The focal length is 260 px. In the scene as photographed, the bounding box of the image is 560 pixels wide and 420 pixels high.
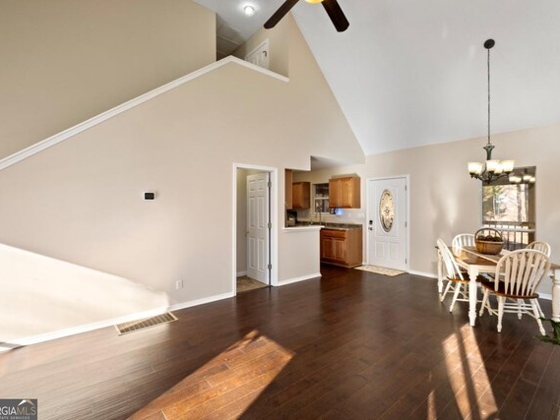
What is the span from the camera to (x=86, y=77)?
4242mm

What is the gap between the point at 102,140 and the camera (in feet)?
10.9

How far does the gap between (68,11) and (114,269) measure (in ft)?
13.0

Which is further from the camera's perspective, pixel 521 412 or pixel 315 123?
pixel 315 123

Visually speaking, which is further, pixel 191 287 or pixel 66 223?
pixel 191 287

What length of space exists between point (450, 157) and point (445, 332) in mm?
3651

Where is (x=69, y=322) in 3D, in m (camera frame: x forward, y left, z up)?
(3.20, 2.47, -1.32)

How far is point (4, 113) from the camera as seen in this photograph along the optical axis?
3732 mm

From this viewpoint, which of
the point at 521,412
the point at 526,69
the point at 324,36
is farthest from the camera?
the point at 324,36

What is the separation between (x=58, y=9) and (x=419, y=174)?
6922mm

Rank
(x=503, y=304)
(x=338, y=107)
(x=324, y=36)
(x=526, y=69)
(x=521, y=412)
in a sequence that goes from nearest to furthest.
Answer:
(x=521, y=412), (x=503, y=304), (x=526, y=69), (x=324, y=36), (x=338, y=107)

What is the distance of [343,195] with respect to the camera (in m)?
6.76

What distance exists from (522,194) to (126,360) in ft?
20.5

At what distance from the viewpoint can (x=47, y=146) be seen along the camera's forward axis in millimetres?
3047

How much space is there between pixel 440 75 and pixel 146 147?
4.75 m

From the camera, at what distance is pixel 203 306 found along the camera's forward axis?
4.00m

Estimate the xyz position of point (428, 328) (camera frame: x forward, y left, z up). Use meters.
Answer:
(3.17, -1.83, -1.45)

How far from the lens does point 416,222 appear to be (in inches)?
225

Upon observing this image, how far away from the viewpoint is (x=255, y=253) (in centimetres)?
541

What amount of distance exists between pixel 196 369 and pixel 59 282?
1.99m

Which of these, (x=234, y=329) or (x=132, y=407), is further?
(x=234, y=329)

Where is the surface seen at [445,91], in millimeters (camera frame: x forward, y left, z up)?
(4492, -2892, 2059)

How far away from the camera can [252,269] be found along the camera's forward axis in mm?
5517
